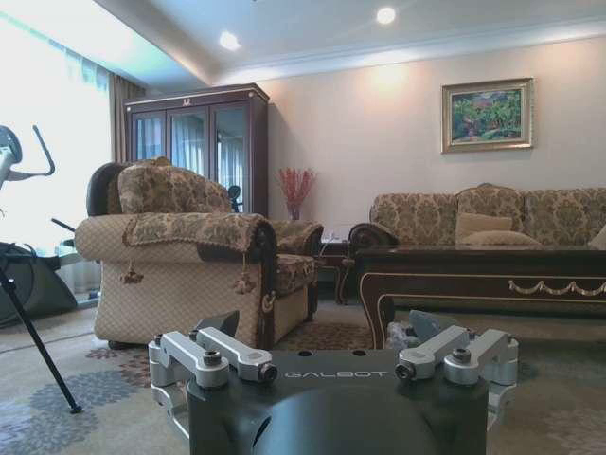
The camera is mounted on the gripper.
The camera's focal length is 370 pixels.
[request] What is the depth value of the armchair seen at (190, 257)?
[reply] 1.60 metres
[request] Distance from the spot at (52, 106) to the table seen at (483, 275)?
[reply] 3.90 metres
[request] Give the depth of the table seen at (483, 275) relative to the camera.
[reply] 1.54 metres
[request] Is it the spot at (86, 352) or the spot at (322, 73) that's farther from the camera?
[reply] the spot at (322, 73)
